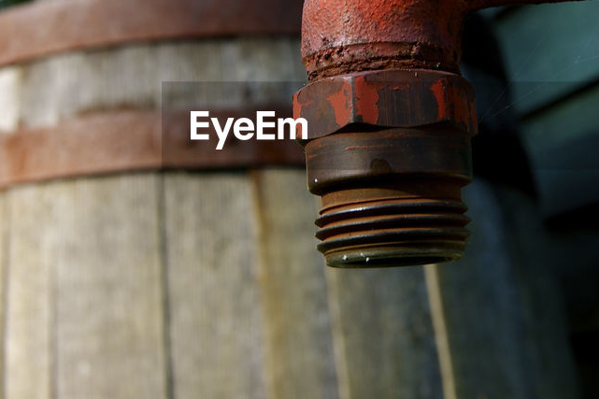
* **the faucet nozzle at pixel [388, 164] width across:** 40 millimetres
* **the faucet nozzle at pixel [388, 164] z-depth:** 313 millimetres
